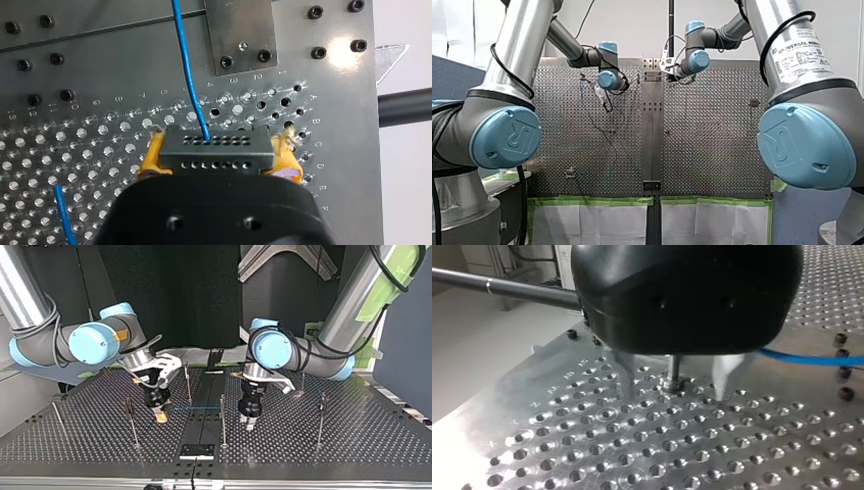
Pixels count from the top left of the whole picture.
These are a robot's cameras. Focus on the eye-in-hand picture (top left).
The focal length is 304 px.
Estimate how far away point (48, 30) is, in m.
0.254
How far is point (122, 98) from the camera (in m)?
0.264
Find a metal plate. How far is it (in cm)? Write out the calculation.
Pixel: (239, 35)
Edge pixels: (210, 38), (273, 32)
Span in the image = sqrt((273 - 210)^2 + (38 - 32)^2) = 63 px
Physical span ≈ 5.0 cm
Depth = focal length * physical span / span in the image = 304 * 5.0 / 63 = 24.1 cm
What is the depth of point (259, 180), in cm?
8.6
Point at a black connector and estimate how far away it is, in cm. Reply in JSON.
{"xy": [212, 144], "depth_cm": 11.8}
